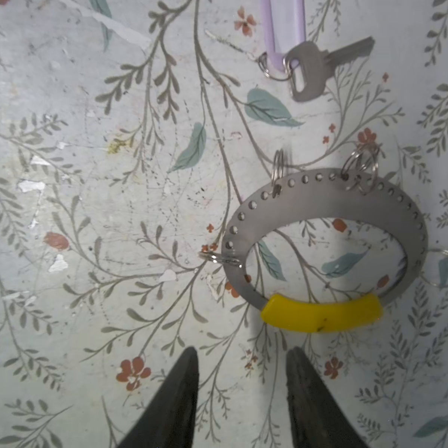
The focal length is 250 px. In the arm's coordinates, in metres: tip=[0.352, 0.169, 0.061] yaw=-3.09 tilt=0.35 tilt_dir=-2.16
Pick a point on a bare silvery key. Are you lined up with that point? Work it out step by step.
Bare silvery key: at (318, 62)
Where the gripper would land: (221, 294)
Gap right in the picture ≈ 0.052 m
Gap up in the picture ≈ 0.116 m
Picture right, in the arm's axes = (cos(yaw), sin(yaw)) = (cos(-3.09), sin(-3.09)) = (-0.999, -0.052)
Picture up, in the arm's axes = (-sin(yaw), cos(yaw)) = (0.052, -0.999)
Move = gap right × picture right + gap up × picture up = 0.052 × (-0.999, -0.052) + 0.116 × (0.052, -0.999) = (-0.046, -0.119) m
Goal = tip + move = (0.352, 0.169) + (-0.046, -0.119) = (0.306, 0.050) m
Distance to move = √((-0.046)² + (-0.119)²) = 0.128 m
Lined up (within 0.02 m)? 0.128 ≥ 0.02, so no
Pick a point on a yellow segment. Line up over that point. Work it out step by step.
Yellow segment: at (285, 313)
Where the gripper would land: (221, 294)
Gap right in the picture ≈ 0.037 m
Gap up in the picture ≈ -0.013 m
Picture right, in the arm's axes = (cos(yaw), sin(yaw)) = (cos(-3.09), sin(-3.09)) = (-0.999, -0.052)
Picture up, in the arm's axes = (-sin(yaw), cos(yaw)) = (0.052, -0.999)
Move = gap right × picture right + gap up × picture up = 0.037 × (-0.999, -0.052) + (-0.013) × (0.052, -0.999) = (-0.038, 0.011) m
Goal = tip + move = (0.352, 0.169) + (-0.038, 0.011) = (0.314, 0.180) m
Distance to move = √((-0.038)² + 0.011²) = 0.040 m
Already lined up (within 0.02 m)? 0.040 ≥ 0.02, so no
